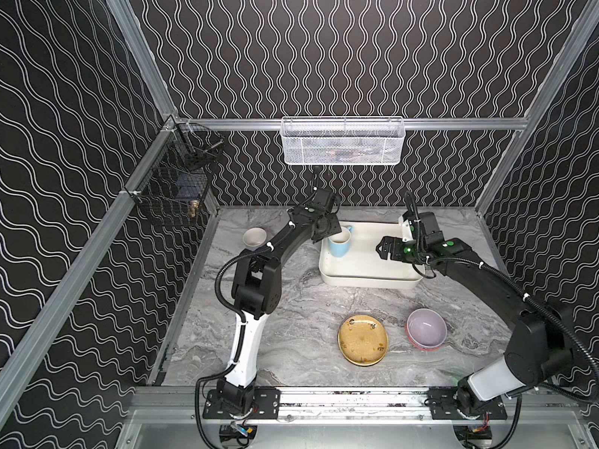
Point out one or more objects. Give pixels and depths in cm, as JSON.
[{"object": "lavender bowl", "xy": [426, 328], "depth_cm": 85.7}, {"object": "red patterned bowl", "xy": [414, 343], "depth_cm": 80.3}, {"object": "aluminium frame corner post", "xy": [158, 85], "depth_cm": 83.6}, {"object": "yellow round plate", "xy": [363, 340], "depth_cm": 84.7}]
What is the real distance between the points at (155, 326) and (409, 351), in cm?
78.8
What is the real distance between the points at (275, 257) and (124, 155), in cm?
51.4
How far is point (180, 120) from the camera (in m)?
0.93
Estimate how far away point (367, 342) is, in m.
0.84
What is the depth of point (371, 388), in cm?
79.2
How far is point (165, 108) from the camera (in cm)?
89.3
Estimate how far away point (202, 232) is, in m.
1.19
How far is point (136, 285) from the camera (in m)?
0.77
